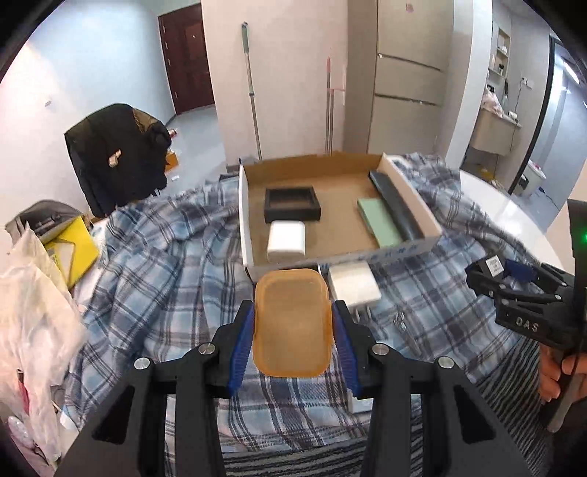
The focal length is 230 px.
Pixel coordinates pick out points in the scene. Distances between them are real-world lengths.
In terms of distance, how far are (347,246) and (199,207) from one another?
21.6cm

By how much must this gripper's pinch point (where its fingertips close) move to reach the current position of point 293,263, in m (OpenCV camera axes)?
(0.000, -0.020, 0.090)

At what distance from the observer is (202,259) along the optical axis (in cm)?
24.4

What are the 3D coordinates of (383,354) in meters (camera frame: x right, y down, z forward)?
(0.032, 0.038, 0.069)

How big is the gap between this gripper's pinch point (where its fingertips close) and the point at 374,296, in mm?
115

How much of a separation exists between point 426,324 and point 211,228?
290 millimetres

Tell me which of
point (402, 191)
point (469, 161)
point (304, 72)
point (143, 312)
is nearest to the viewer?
point (143, 312)

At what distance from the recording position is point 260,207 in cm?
31.7

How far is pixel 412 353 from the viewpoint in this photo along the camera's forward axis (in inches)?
7.30

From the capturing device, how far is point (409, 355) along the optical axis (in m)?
0.185

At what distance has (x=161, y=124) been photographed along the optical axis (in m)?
1.010

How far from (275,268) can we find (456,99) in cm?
179.4

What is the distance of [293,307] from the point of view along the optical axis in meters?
0.116

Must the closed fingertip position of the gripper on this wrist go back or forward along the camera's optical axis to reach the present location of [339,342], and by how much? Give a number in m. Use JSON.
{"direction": "back", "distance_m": 0.037}

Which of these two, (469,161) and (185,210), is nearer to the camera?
(185,210)

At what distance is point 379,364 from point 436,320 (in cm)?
19.7

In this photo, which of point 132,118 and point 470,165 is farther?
point 470,165

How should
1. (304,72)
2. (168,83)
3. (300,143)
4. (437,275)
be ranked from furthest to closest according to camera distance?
(168,83) > (300,143) > (304,72) > (437,275)

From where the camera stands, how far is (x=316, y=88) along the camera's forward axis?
127.7cm

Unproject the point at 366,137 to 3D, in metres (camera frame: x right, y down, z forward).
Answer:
(0.454, -0.680, 1.224)

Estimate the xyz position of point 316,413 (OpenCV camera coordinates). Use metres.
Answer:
(0.020, 0.139, 0.152)

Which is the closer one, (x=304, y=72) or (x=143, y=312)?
(x=143, y=312)

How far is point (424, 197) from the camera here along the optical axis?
31.5 cm

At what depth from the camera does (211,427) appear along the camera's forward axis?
0.043 meters

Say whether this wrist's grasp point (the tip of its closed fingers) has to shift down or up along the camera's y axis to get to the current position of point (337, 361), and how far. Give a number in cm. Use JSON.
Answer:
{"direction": "down", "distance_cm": 7.0}

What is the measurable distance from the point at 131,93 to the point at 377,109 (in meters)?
2.807

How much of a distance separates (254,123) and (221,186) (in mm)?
1347
